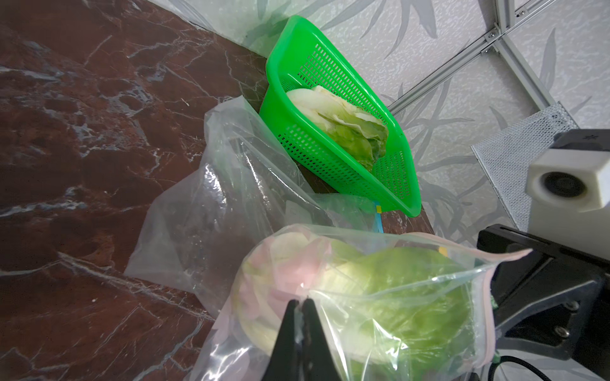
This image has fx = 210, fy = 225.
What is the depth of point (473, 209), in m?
0.681
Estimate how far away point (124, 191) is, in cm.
20.2
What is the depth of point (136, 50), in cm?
26.4
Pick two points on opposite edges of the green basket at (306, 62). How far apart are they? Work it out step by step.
Physical size: about 33.4 cm
Opposite edges: (271, 53), (411, 216)
Size in the image = sqrt((411 - 271)^2 + (216 - 53)^2) = 215 px
